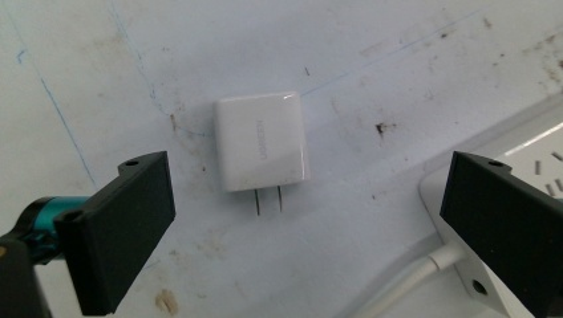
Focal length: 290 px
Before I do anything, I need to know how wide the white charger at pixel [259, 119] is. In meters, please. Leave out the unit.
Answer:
0.046
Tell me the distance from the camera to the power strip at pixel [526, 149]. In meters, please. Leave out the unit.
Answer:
0.157
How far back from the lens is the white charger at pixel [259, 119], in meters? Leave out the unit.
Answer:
0.149
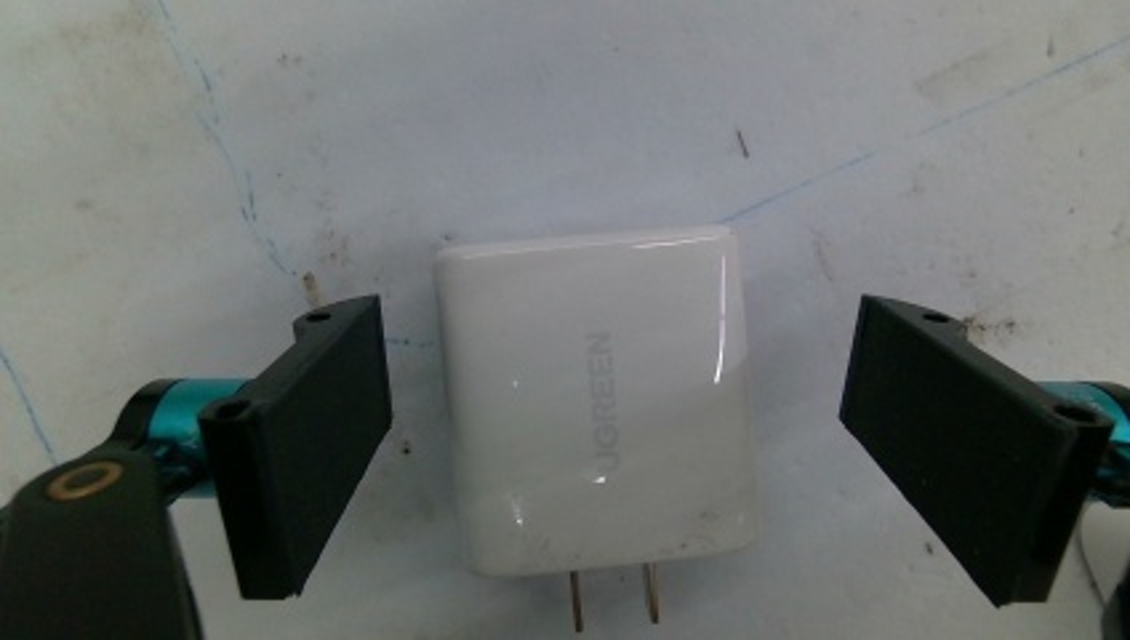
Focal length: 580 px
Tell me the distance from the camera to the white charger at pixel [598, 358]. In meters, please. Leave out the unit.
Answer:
0.084
